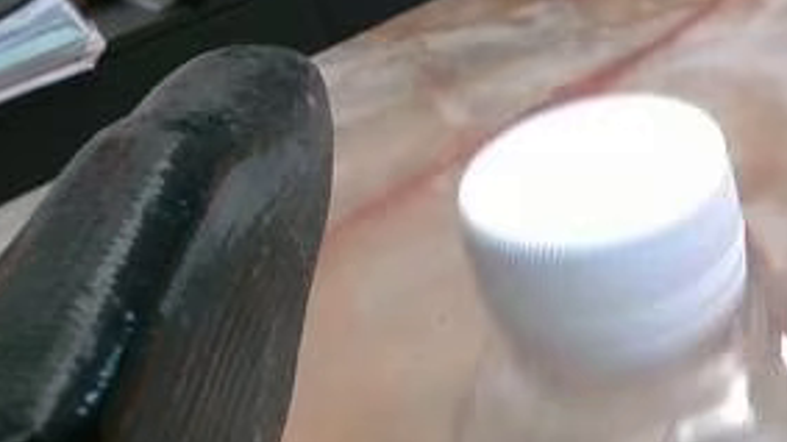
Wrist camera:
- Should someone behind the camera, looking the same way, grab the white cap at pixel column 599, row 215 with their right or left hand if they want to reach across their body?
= left
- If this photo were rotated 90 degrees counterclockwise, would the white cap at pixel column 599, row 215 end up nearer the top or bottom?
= top
